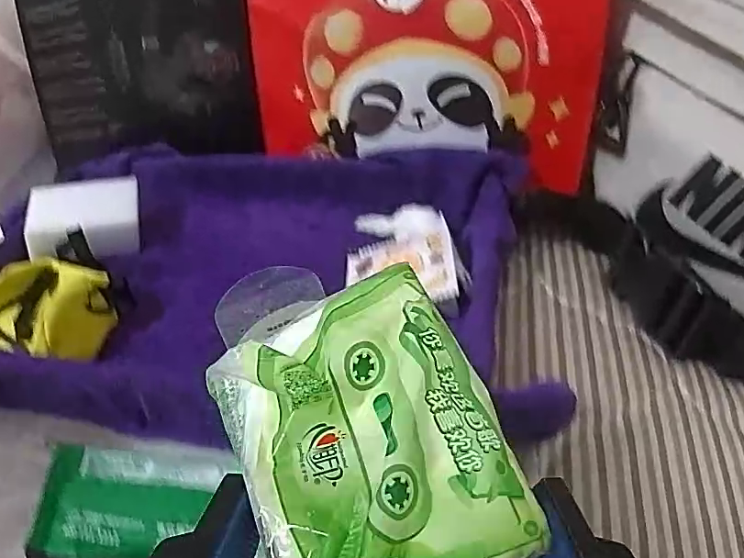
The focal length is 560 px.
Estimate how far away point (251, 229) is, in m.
0.367
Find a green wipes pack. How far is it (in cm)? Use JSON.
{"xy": [390, 496], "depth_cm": 10.1}
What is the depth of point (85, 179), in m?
0.392
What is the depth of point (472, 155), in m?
0.342
